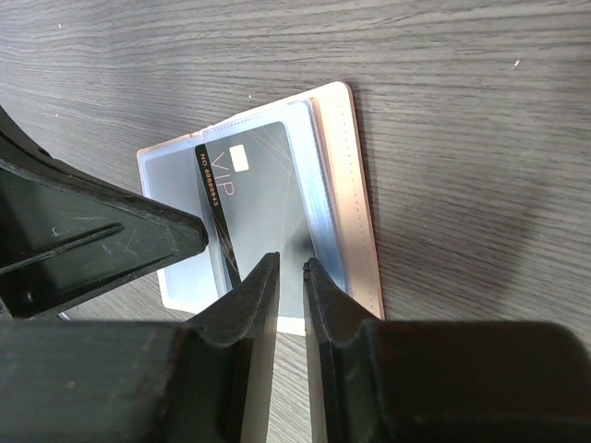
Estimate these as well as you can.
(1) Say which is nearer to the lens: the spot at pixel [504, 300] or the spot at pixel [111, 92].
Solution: spot at pixel [504, 300]
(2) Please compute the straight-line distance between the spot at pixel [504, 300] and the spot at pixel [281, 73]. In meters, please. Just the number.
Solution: 0.118
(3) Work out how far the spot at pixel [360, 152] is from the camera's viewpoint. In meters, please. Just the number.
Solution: 0.131
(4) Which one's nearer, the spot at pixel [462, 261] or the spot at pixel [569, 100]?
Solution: spot at pixel [569, 100]
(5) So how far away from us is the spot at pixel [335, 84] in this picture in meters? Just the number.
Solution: 0.130
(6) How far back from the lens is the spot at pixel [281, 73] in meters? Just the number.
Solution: 0.149
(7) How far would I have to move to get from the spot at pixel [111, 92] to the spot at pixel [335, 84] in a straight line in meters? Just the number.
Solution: 0.183
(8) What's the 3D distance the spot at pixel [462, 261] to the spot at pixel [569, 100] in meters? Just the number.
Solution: 0.053
